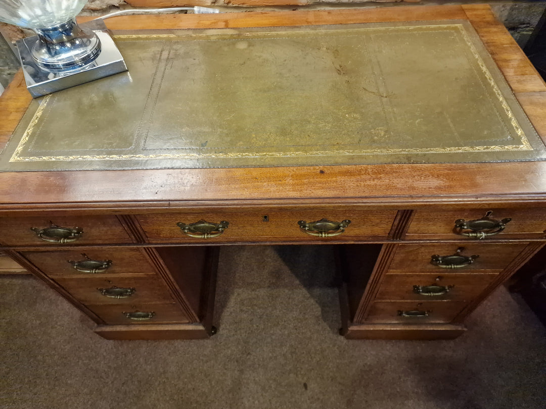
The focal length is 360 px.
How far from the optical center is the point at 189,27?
1.08m

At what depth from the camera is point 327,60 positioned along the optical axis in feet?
3.19

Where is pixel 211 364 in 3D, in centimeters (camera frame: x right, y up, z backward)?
(-23, -61, -138)

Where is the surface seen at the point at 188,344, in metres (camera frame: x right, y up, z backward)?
(-0.33, -0.55, -1.42)

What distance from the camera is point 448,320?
129 cm

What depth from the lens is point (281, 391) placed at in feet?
4.30

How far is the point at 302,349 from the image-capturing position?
4.58ft

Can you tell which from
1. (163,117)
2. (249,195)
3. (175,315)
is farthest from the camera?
(175,315)

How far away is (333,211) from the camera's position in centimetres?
78

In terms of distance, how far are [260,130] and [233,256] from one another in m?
0.95

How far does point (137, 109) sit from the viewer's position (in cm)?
87

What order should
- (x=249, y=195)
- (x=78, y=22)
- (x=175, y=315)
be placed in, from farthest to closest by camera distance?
(x=175, y=315) > (x=78, y=22) > (x=249, y=195)

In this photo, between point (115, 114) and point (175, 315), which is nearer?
point (115, 114)

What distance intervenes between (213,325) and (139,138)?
0.91m

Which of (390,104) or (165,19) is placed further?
(165,19)

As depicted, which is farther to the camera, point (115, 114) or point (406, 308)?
point (406, 308)

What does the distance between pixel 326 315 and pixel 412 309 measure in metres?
0.37

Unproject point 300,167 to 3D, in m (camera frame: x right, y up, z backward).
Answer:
(0.06, 0.08, -0.75)

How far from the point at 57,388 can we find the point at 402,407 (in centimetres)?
125

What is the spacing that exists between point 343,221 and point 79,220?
59 cm

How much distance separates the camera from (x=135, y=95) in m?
0.90

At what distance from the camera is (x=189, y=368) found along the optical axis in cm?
137

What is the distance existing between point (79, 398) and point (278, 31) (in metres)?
1.43
